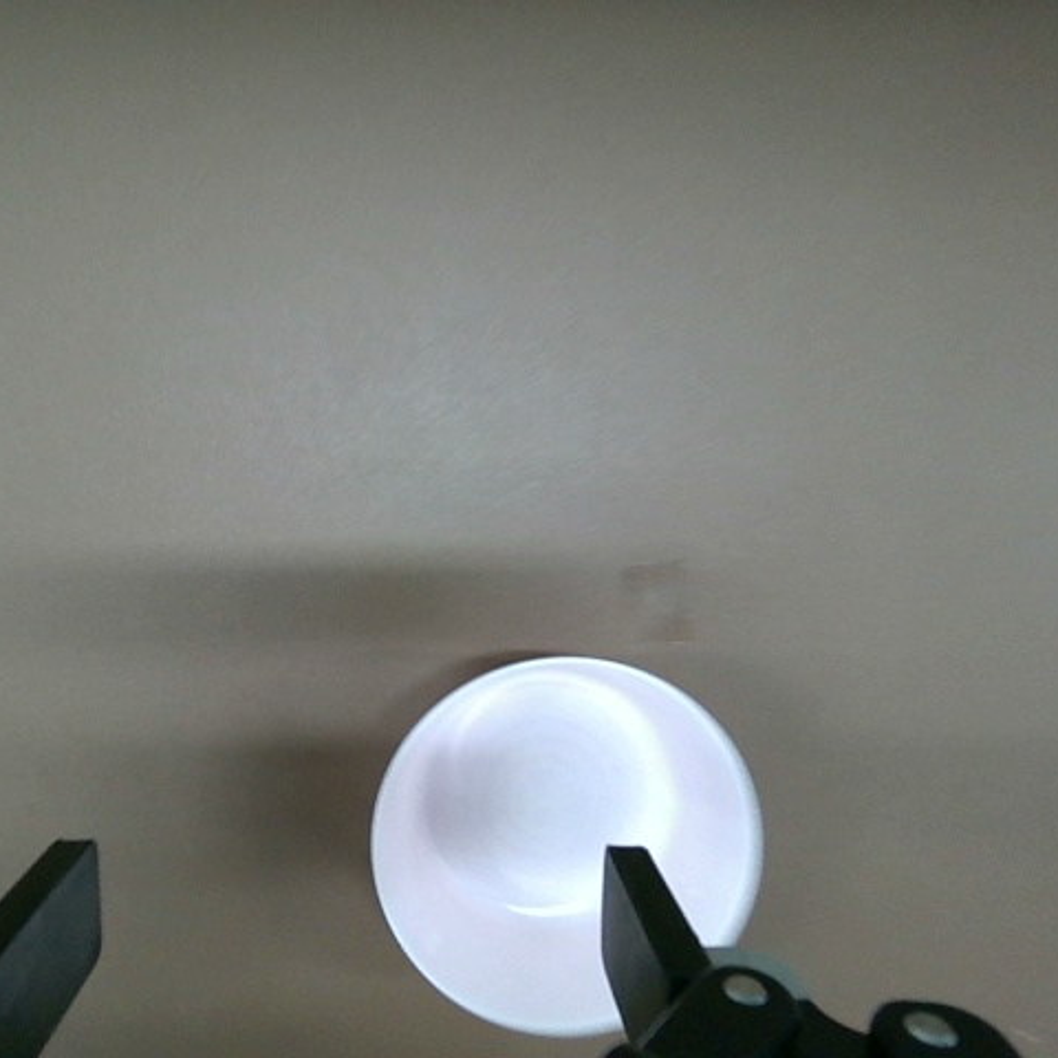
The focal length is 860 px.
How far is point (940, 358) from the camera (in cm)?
29.8
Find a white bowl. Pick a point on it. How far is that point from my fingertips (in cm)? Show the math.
Where the fingertips would meet: at (354, 861), depth ≈ 16.4 cm
White bowl: at (549, 761), depth ≈ 30.3 cm
Ahead = object depth - fingertip depth = 30.3 - 16.4 = 13.9 cm
Right of the fingertips ≈ 6.1 cm
Down from the fingertips ≈ 1.7 cm
Distance = √(ahead² + right² + down²) = √(13.9² + 6.1² + 1.7²) = 15.3 cm
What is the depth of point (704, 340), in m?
0.298
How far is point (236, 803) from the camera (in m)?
0.308
